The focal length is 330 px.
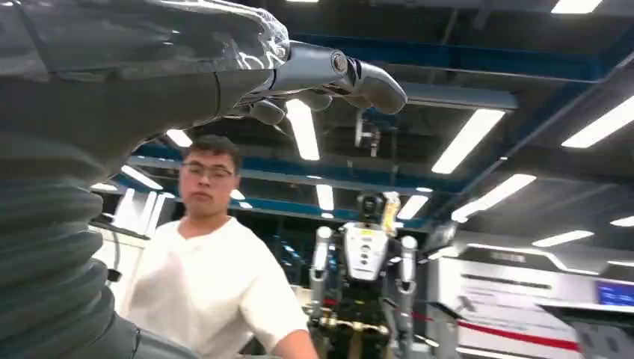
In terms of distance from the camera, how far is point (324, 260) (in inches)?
75.83
